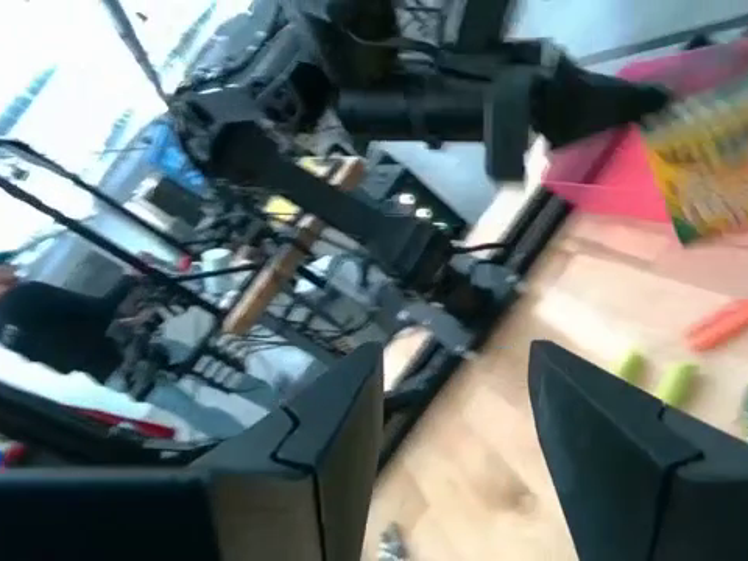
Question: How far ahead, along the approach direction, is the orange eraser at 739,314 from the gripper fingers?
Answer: 263 mm

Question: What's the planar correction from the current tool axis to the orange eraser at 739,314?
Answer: 244 mm right; 110 mm down

